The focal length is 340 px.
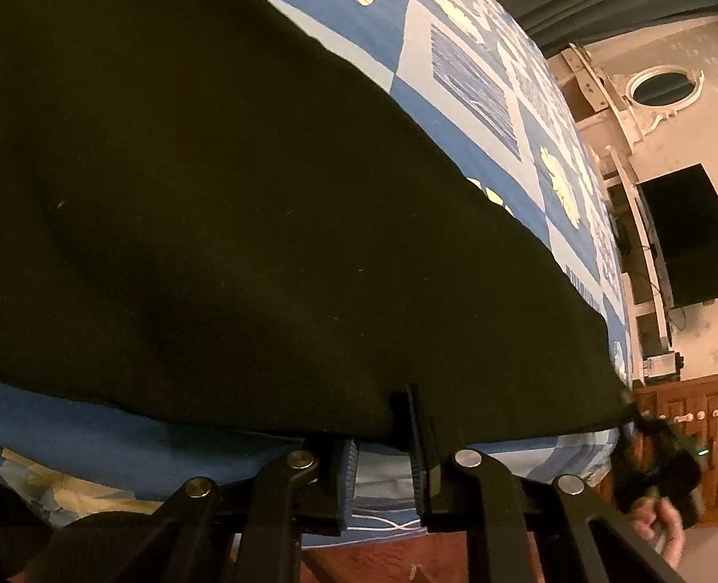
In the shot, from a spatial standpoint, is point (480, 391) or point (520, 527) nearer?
point (520, 527)

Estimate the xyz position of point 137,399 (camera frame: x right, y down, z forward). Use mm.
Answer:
(-64, 29, 77)

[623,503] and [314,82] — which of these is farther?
[623,503]

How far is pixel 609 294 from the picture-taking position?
47.3 cm

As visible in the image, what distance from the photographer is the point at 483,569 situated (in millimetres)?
38

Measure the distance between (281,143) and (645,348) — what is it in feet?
5.510

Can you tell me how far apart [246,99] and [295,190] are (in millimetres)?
49

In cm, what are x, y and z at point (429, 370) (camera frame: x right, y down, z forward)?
(3.1, 3.5, 14.5)

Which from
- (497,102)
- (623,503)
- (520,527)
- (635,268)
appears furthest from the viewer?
(635,268)

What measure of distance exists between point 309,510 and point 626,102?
292.1 cm

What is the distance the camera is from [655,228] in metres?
1.246

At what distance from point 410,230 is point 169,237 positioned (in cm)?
10.8

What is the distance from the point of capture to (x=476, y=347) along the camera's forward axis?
0.549 ft

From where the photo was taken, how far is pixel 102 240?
77 millimetres

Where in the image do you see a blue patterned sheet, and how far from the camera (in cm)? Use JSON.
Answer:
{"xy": [464, 69], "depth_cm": 31.4}

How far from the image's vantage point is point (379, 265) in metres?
0.142

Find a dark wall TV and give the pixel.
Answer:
[694,232]

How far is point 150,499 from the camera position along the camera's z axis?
0.263 feet

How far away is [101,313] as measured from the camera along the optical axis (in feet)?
0.250
